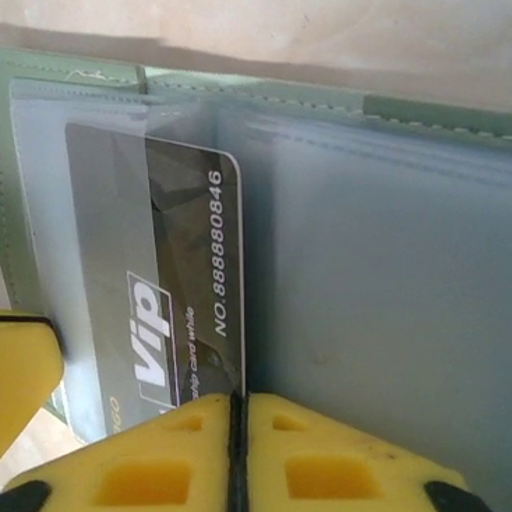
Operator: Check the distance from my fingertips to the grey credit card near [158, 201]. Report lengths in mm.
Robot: around 41mm
